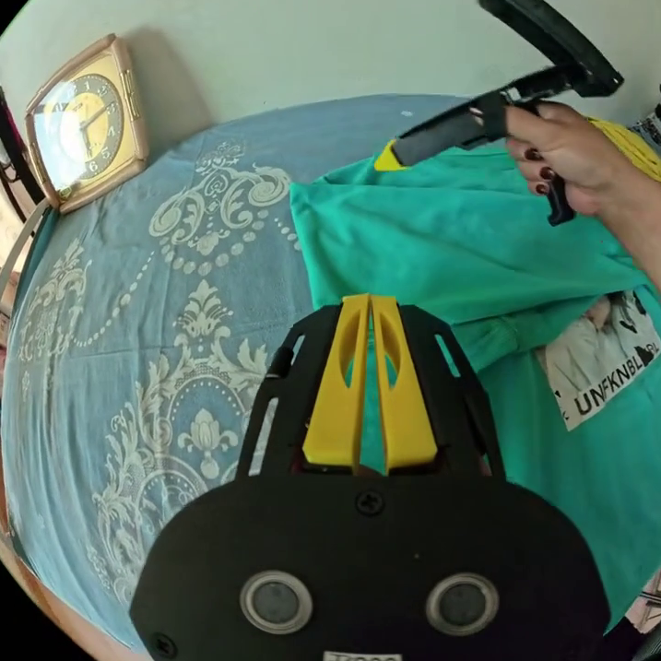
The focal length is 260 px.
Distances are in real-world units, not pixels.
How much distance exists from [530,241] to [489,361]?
169 millimetres

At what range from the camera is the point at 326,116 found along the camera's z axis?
410 mm

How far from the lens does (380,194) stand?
27.8 cm

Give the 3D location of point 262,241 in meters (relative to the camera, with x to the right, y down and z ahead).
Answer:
(-0.084, -0.105, 0.294)

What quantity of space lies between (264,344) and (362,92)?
0.613 m

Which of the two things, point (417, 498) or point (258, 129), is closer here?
point (417, 498)

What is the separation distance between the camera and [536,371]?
0.610ft

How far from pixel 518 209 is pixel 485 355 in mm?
216

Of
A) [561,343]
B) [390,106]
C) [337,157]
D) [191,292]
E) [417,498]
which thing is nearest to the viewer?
[417,498]

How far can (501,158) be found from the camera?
1.000ft

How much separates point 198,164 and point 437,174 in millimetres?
430

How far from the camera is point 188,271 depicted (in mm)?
293

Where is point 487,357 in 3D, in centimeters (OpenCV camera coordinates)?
(12.7, 2.4, 18.5)

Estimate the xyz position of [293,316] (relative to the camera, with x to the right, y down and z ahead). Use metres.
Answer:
(-0.036, -0.013, 0.249)

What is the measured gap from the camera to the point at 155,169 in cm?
42.8

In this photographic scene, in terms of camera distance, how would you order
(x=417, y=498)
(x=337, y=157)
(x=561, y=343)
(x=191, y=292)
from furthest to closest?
(x=337, y=157) → (x=191, y=292) → (x=561, y=343) → (x=417, y=498)

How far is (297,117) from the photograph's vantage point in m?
0.424

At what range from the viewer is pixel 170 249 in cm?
31.5

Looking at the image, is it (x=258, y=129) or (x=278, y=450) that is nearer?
(x=278, y=450)

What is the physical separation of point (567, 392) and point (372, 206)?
287 millimetres

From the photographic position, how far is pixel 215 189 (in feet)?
1.163

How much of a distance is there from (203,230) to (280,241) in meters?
0.126

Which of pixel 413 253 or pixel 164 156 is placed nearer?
pixel 413 253
